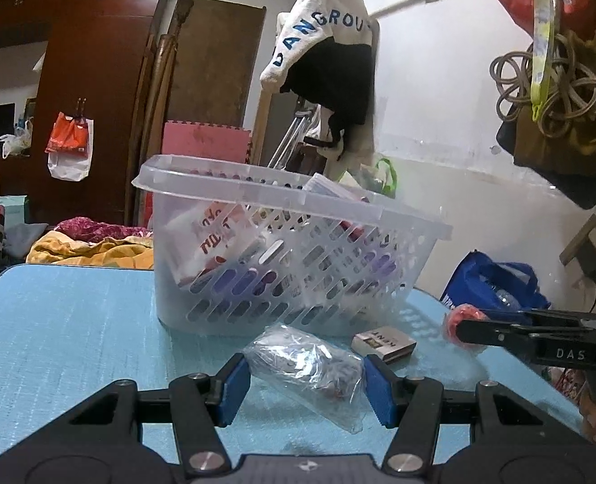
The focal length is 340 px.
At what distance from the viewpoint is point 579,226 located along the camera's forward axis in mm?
547

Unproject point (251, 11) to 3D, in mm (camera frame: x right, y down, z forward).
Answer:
(-423, -2097, 2493)

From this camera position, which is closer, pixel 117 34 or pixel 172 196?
pixel 172 196

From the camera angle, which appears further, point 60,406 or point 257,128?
point 257,128

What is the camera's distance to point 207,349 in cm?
24.9

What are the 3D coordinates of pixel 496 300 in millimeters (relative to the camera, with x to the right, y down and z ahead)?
(442, 117, 647)

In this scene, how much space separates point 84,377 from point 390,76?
1432 mm

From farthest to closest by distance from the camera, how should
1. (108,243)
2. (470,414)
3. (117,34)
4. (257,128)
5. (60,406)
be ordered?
(257,128), (117,34), (108,243), (60,406), (470,414)

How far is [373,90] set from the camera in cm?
136.3

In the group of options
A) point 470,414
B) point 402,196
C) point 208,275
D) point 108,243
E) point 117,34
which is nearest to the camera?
point 470,414

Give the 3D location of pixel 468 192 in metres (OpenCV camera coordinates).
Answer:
(0.492, -0.158, 0.886)

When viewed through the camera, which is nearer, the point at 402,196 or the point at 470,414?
the point at 470,414

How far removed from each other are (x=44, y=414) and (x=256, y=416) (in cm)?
13.6

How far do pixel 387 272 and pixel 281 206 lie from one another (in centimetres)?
12.9

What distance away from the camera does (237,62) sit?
8.616 ft

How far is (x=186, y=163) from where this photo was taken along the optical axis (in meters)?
0.36

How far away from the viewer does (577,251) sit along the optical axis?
528 mm

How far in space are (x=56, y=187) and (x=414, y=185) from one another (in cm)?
225.3

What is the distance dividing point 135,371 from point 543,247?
0.83 meters

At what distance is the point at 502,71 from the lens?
21.79 inches

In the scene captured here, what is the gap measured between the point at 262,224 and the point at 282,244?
2.4 cm

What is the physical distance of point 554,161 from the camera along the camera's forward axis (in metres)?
0.45

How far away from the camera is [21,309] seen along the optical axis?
218mm
